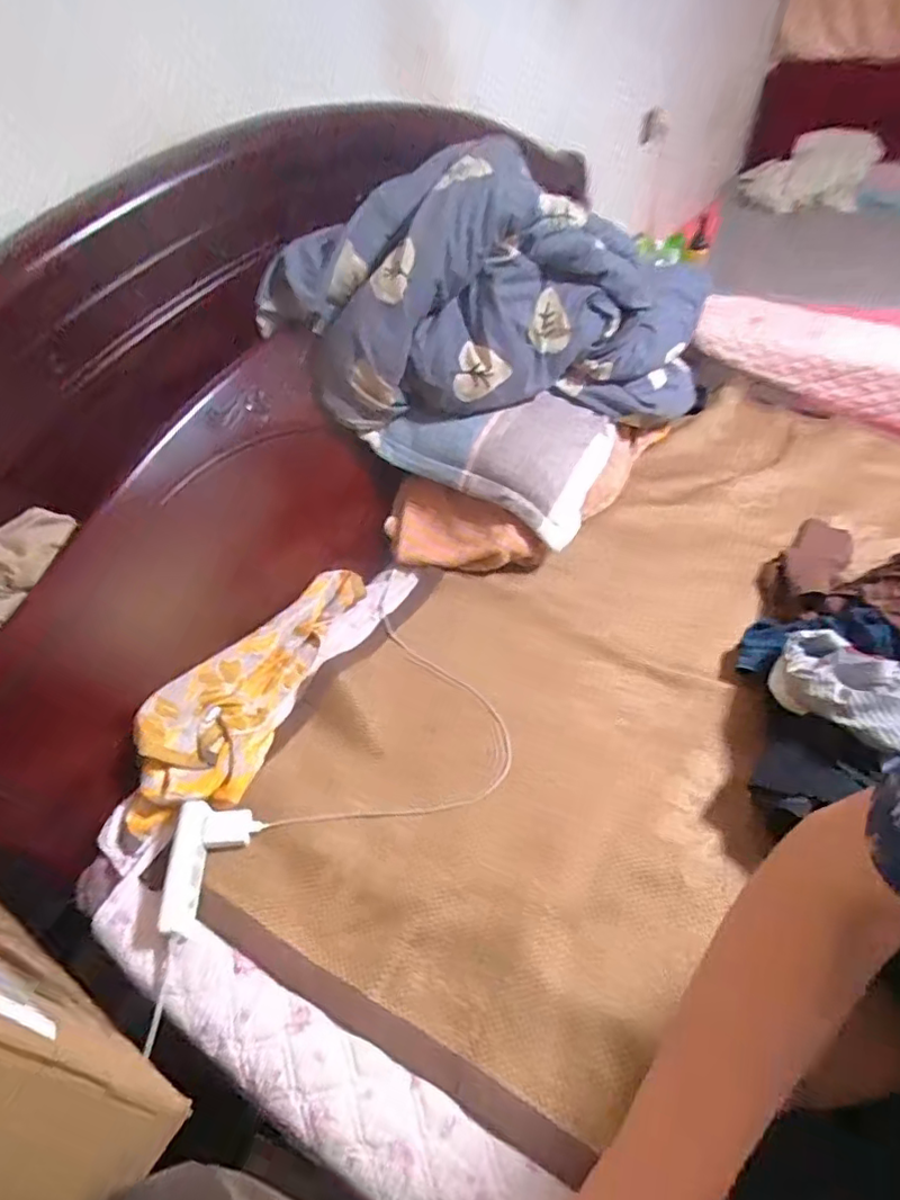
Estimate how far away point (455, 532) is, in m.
1.169
